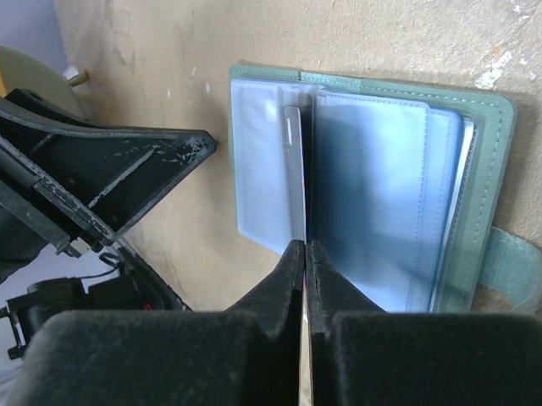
Query: Estimate the camera's range to the point at (85, 167). Use a full sentence.
Result: From where the picture was taken, the point at (85, 167) is about 220 millimetres away.
Query: Could you estimate how far the point at (434, 173) is from the camera? Use a full sentence.
Result: From the lens, the point at (434, 173) is about 117 millimetres away.
Query: Estimate the camera's range to the point at (407, 143). Use a full sentence.
Result: From the viewpoint of this photo, the point at (407, 143) is 122 millimetres away.
Query: what is distance of the point at (384, 72) to the camera
Use a full sentence.
Result: The scene depth at the point at (384, 72) is 136 millimetres.
Query: Who's farther from the camera here, the point at (252, 128) or the point at (196, 101)? Use a full sentence.
Result: For the point at (252, 128) versus the point at (196, 101), the deeper object is the point at (196, 101).
Query: how far the point at (407, 143) from the point at (175, 299)
Use a full sentence.
Result: The direct distance between the point at (407, 143) and the point at (175, 299) works out to 376 millimetres.
